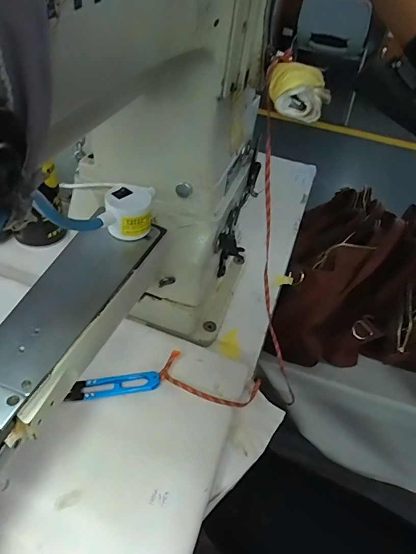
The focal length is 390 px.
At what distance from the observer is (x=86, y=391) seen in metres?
0.368

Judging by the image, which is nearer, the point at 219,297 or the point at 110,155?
the point at 110,155

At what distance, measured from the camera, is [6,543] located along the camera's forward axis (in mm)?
288

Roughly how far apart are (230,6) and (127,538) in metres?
0.373

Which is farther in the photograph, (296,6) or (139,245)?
(296,6)

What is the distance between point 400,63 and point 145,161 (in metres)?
0.227

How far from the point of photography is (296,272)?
560 mm

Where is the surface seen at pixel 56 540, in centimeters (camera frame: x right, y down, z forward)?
(-11.2, 19.5, 29.2)

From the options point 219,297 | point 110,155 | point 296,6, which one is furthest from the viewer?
point 296,6

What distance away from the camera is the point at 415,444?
72.2 cm

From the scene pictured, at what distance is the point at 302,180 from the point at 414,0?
44.7 centimetres

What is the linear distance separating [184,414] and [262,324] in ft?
0.530

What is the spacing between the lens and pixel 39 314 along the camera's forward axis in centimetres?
26.0

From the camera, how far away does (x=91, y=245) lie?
31.4 cm

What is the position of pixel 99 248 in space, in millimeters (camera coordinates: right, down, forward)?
(-86, -23, 313)

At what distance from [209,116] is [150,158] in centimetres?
6.3

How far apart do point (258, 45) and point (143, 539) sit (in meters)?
0.378

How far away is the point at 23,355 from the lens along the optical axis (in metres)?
0.239

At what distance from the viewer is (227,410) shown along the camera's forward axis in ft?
1.227

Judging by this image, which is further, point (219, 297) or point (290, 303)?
point (290, 303)

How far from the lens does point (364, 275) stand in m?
0.568

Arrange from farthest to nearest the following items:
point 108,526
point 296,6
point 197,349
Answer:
point 296,6
point 197,349
point 108,526

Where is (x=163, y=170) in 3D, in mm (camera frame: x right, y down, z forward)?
(-38, -90, 334)
